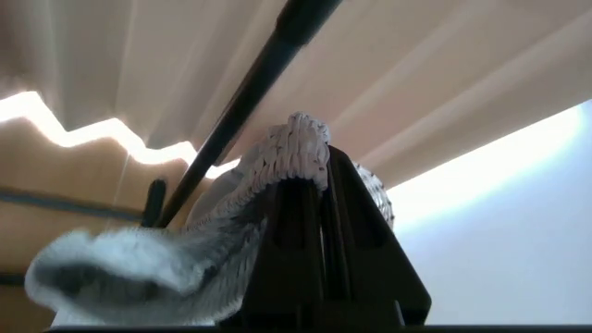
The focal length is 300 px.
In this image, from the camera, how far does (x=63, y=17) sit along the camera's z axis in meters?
0.433

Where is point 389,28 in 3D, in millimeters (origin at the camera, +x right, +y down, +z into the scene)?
(158, -231, 492)

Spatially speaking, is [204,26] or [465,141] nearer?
[204,26]

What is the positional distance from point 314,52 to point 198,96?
0.843 feet

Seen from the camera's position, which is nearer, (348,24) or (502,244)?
(348,24)

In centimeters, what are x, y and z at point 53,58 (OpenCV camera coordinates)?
(-41.0, -18.6, 50.3)

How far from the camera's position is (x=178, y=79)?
57.0cm

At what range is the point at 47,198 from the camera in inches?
22.76

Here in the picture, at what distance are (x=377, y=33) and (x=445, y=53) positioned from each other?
15.1 centimetres

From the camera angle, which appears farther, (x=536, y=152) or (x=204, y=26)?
(x=536, y=152)

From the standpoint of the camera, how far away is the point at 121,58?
515 mm

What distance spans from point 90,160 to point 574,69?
38.44 inches

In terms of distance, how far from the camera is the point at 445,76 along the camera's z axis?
2.009ft

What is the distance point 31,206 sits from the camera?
1.839 feet

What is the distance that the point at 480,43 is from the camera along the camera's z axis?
0.535 metres

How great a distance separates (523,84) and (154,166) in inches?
32.67

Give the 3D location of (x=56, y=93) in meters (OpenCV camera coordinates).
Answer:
(-0.466, -0.146, 0.581)

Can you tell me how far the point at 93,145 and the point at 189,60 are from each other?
0.314m

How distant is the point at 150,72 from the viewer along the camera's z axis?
550mm

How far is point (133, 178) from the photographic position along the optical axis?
0.684 meters

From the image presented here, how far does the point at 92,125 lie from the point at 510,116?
915 millimetres
